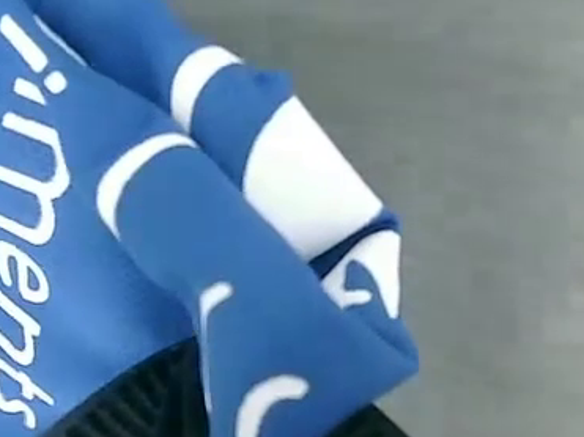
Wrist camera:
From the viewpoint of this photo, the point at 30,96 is 139 millimeters away.
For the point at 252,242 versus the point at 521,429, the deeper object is the point at 521,429.
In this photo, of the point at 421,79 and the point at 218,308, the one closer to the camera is the point at 218,308.
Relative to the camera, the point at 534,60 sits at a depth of 172 millimeters.
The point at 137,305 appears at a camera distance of 141 millimeters.
